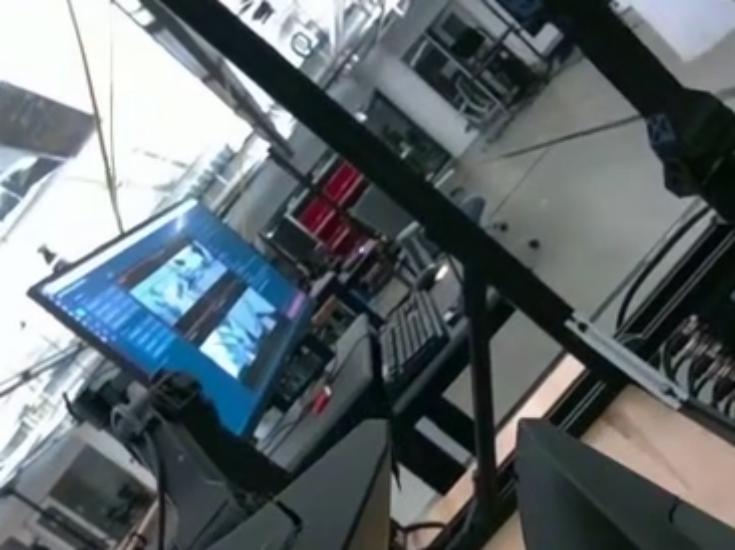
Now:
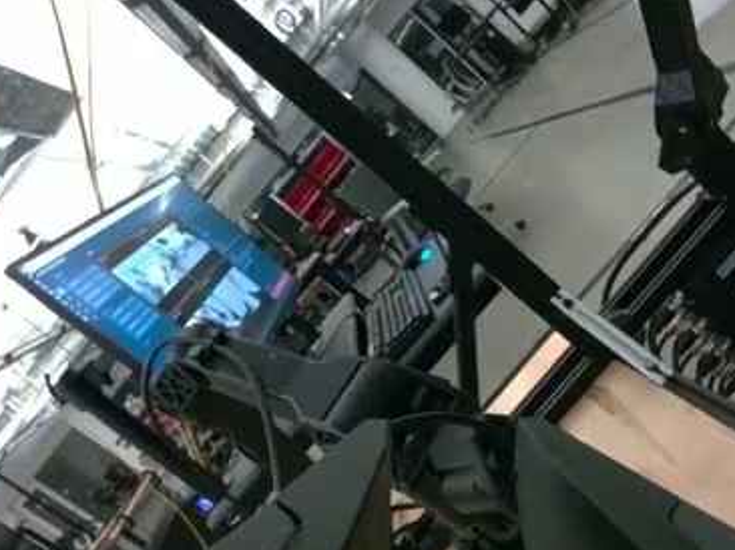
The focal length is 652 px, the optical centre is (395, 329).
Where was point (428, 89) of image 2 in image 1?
[442, 109]
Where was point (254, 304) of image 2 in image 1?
[269, 324]
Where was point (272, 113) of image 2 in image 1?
[287, 134]
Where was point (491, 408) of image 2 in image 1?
[505, 428]
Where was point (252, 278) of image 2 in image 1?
[267, 298]
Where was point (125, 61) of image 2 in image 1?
[144, 84]
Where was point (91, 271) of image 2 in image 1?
[110, 292]
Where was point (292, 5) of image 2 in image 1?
[307, 28]
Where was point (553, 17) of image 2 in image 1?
[565, 38]
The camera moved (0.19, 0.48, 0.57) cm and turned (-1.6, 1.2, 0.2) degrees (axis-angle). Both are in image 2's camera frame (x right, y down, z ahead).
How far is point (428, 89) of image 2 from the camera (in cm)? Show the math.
Same point in image 1: (442, 109)
Lens distortion: small
With the camera's turn undone = (442, 109) rotated by (1.6, -1.2, -0.2) degrees = (428, 89)
Disparity in x = 428 - 428 = 0 px, too small to triangulate
Depth ≈ 550.8 cm
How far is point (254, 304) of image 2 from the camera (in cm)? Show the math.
Same point in image 1: (269, 324)
Lens distortion: small
With the camera's turn undone = (269, 324) rotated by (1.6, -1.2, -0.2) degrees = (255, 306)
Disparity in y = 306 - 304 = 2 px, too small to triangulate
Depth ≈ 145.4 cm
